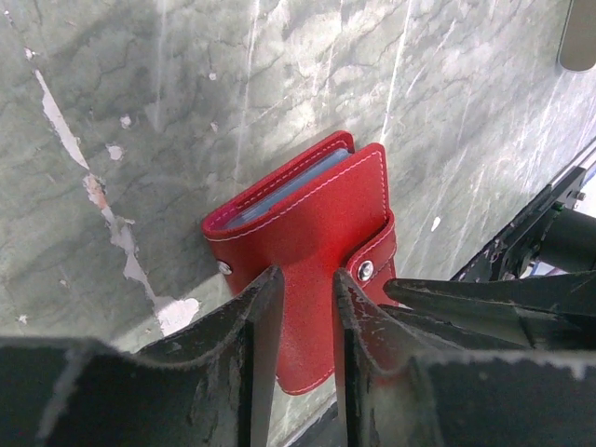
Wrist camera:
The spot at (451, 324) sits 15.1 centimeters from the camera.
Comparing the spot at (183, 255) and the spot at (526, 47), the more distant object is the spot at (526, 47).
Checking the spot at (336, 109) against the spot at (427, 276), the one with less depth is the spot at (336, 109).
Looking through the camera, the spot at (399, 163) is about 20.5 centimeters away.
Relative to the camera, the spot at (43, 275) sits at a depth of 11.3 centimeters.
